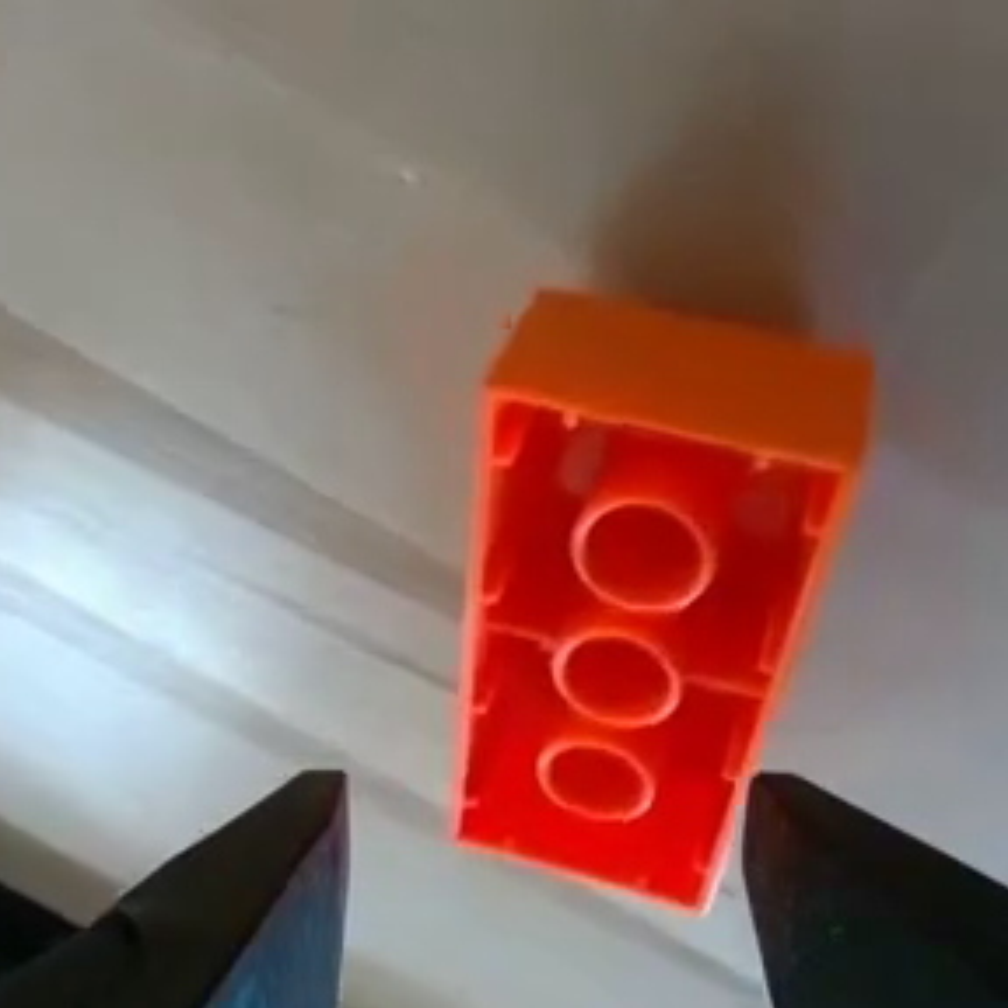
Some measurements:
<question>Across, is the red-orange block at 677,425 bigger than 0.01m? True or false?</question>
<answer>true</answer>
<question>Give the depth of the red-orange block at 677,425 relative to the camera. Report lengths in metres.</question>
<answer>0.088</answer>
